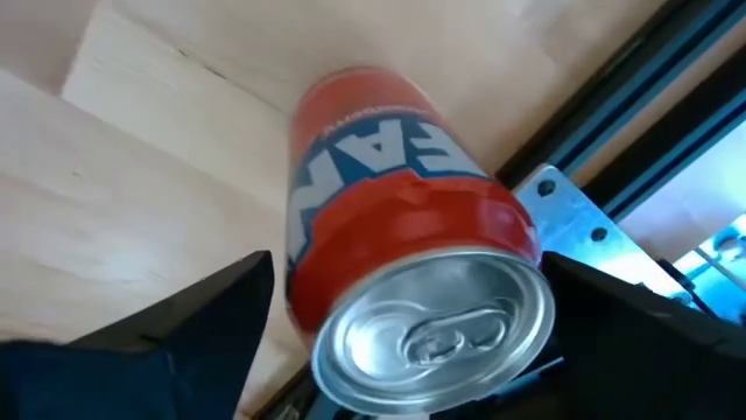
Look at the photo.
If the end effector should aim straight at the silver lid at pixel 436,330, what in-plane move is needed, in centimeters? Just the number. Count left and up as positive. [-0.4, -0.1]
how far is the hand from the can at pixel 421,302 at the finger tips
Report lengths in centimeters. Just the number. 2.5
